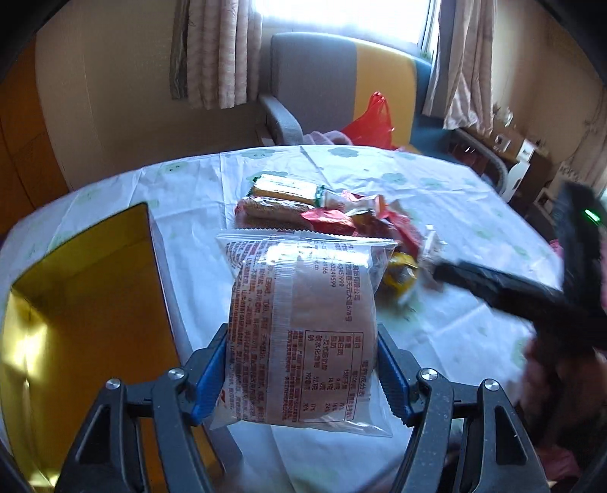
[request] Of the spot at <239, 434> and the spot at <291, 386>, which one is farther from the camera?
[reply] spot at <239, 434>
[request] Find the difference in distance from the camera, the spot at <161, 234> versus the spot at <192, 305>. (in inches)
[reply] 1.9
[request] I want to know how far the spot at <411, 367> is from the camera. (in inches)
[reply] 3.0
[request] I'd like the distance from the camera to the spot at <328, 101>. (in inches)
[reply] 34.9
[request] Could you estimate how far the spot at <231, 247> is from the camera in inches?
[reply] 4.8
